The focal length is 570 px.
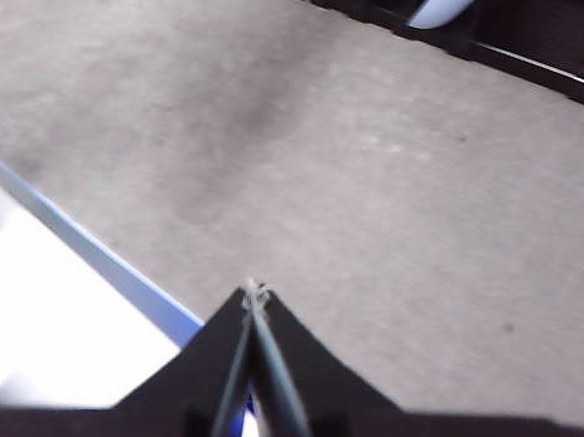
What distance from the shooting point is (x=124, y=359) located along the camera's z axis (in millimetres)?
488

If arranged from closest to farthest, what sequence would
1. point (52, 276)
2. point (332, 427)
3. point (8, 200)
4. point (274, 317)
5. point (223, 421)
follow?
1. point (332, 427)
2. point (223, 421)
3. point (274, 317)
4. point (52, 276)
5. point (8, 200)

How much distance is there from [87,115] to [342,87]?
28.8 centimetres

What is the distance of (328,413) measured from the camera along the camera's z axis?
3.16 inches

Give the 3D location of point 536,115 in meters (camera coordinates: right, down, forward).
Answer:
(0.204, -0.087, 0.488)

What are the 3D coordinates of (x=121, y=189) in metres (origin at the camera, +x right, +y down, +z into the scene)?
(-0.171, -0.029, 0.563)

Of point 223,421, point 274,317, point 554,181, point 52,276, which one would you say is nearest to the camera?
point 223,421

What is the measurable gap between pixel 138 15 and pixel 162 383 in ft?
2.212

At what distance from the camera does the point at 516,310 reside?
423 mm

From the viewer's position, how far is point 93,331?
1.658 ft

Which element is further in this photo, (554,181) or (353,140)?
(353,140)

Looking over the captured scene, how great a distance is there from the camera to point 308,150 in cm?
52.9

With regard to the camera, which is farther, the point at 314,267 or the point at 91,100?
the point at 91,100

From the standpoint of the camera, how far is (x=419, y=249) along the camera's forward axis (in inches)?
18.13

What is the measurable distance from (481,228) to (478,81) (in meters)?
0.146

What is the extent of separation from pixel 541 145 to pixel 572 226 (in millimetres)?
74

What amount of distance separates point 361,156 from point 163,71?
25.9 cm

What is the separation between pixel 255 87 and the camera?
1.899ft

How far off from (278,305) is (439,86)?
0.452 m

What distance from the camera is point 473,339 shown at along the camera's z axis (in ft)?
1.384

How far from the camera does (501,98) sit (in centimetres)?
50.3

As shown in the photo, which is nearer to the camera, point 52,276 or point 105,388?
point 105,388

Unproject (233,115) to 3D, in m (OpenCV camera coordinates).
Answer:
(-0.059, -0.105, 0.569)
